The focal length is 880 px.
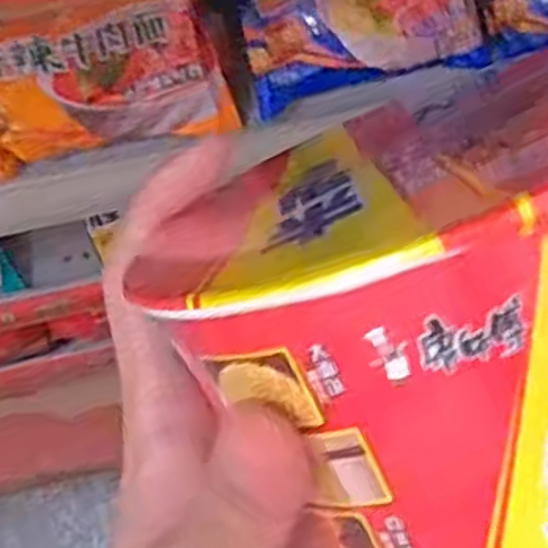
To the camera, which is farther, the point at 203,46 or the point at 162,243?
the point at 203,46

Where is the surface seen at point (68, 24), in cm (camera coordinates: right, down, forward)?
(-11.9, -14.4, 50.4)

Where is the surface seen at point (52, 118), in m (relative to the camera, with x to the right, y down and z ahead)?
(-0.133, -0.093, 0.533)

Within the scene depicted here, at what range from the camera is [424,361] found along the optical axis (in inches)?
6.14

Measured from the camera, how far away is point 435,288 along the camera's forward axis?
0.492 ft

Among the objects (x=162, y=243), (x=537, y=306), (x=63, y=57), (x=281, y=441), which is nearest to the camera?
(x=537, y=306)

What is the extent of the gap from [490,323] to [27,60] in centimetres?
42.0

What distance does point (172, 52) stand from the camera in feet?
1.74

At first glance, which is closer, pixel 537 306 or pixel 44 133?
pixel 537 306

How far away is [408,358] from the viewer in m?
0.16

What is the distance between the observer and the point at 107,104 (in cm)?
53.3

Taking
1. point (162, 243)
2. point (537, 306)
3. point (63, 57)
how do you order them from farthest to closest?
point (63, 57) > point (162, 243) > point (537, 306)

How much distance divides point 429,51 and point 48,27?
0.756ft

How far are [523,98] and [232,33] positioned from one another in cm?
36.0

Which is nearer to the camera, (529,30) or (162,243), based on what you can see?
(162,243)

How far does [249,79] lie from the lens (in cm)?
55.8

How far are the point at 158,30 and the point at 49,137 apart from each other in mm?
93

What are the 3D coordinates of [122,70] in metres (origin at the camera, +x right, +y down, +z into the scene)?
(-0.092, -0.123, 0.527)

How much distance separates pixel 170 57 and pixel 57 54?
0.07 metres

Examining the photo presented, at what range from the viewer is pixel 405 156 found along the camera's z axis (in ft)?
0.68

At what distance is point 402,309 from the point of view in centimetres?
15.3

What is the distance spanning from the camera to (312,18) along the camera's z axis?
52.8cm

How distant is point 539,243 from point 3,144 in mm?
450
